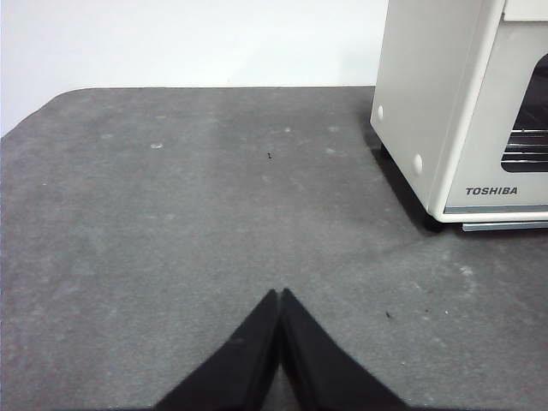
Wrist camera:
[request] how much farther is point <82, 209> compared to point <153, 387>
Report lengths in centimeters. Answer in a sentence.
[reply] Point <82, 209> sits deeper in the scene than point <153, 387>, by 14.8 cm.
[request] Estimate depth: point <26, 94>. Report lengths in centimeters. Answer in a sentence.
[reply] The depth of point <26, 94> is 67.0 cm.
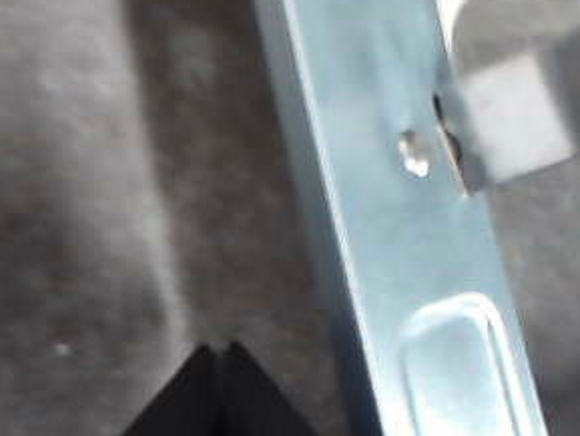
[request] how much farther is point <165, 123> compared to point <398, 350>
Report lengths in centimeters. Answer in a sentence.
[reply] Point <165, 123> sits deeper in the scene than point <398, 350>, by 3.1 cm.
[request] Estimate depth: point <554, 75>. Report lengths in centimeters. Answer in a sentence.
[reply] The depth of point <554, 75> is 12.9 cm.
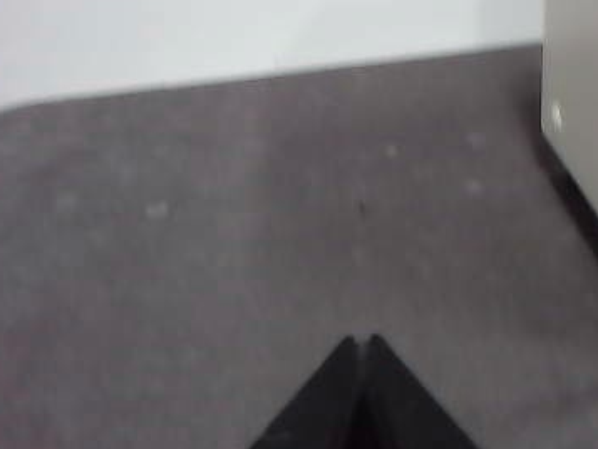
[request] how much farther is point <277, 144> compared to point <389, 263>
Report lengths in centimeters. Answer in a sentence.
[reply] Point <277, 144> sits deeper in the scene than point <389, 263>, by 15.7 cm.
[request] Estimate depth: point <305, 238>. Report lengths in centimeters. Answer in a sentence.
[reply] The depth of point <305, 238> is 47.8 cm.
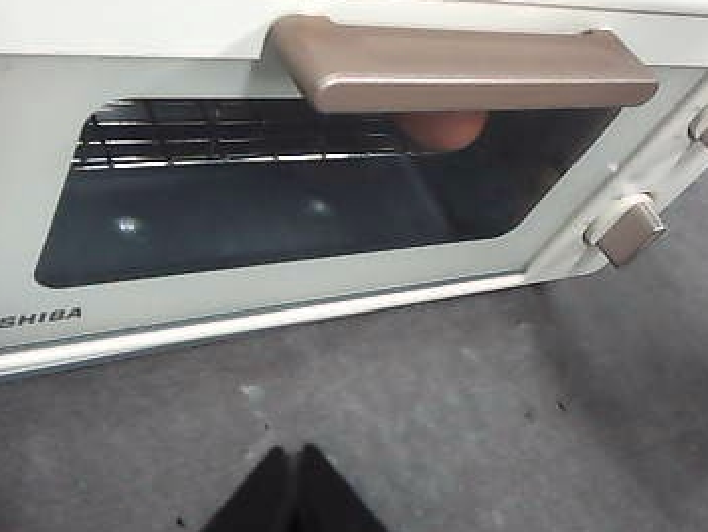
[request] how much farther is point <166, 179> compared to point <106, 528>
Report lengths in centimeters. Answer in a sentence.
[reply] Point <166, 179> sits deeper in the scene than point <106, 528>, by 8.9 cm.
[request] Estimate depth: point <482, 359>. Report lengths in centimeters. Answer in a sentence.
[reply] The depth of point <482, 359> is 47.4 cm.
